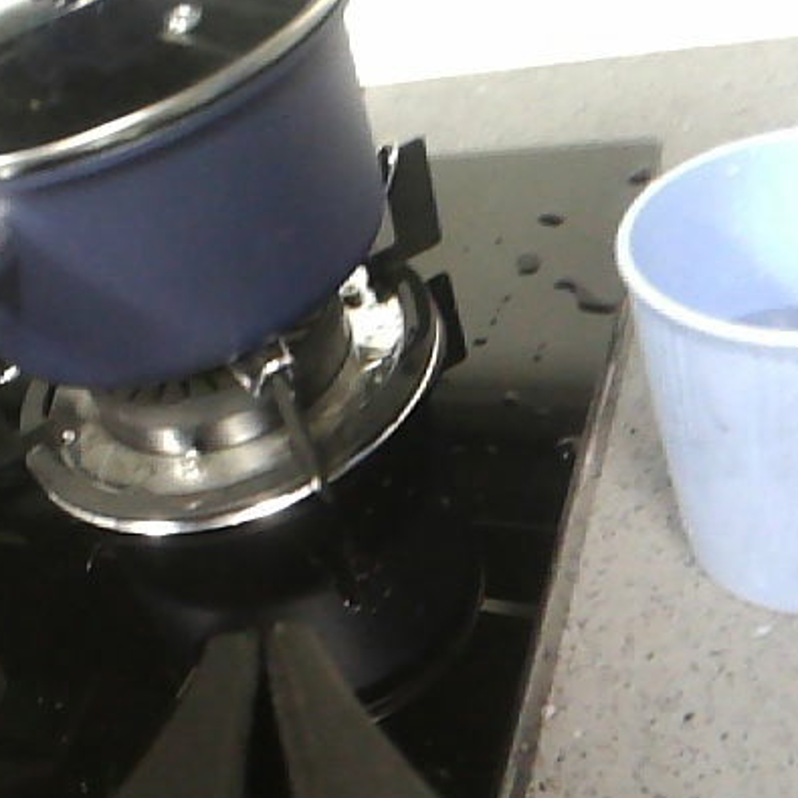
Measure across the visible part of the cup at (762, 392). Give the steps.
True size: about 12.1 cm
Edges: (762, 136), (762, 605)
Size in the image = 605 - 136 = 469 px
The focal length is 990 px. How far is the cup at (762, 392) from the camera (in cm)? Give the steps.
Depth = focal length * true size / size in the image = 990 * 12.1 / 469 = 25.5 cm
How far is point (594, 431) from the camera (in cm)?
33.4
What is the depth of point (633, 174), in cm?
43.6
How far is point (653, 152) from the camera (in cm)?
44.4
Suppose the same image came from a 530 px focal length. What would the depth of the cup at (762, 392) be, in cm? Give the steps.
Depth = focal length * true size / size in the image = 530 * 12.1 / 469 = 13.7 cm
